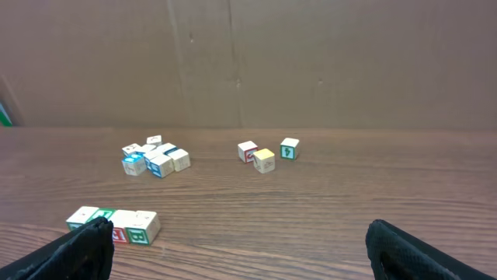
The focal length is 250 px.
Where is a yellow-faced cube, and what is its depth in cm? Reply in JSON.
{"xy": [262, 155], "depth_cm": 45.4}
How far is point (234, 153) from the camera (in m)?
0.53
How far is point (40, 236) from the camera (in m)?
0.36
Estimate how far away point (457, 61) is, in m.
0.49
